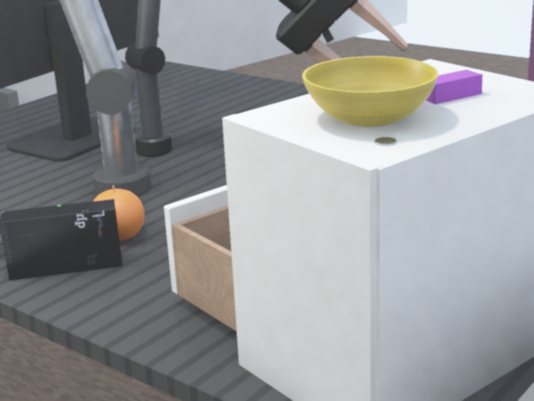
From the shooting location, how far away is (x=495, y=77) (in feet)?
3.476

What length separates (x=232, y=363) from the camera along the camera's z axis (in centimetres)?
108.5

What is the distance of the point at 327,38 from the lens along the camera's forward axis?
1.983 m

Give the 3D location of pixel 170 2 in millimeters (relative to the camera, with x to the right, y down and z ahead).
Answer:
(-552, -1131, 5289)

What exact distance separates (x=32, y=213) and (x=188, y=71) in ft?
3.598

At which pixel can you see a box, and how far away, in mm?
(60, 239), 1299 mm

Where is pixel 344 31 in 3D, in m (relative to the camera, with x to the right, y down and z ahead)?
(0.525, -1.149, 6.277)

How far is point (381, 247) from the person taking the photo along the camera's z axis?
0.841 meters

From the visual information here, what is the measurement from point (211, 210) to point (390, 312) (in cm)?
39.3

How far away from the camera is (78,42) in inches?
58.63

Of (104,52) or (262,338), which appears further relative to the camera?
(104,52)

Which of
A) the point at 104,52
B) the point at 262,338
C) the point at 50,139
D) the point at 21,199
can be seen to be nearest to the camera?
the point at 262,338

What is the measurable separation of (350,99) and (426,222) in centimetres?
13.7

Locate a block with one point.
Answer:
(455, 86)

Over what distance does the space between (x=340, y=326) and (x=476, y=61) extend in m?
4.945

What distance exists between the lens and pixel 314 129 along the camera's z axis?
920mm

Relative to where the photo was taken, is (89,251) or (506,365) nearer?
(506,365)

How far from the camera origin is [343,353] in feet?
3.000

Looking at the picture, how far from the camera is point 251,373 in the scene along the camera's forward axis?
41.90 inches
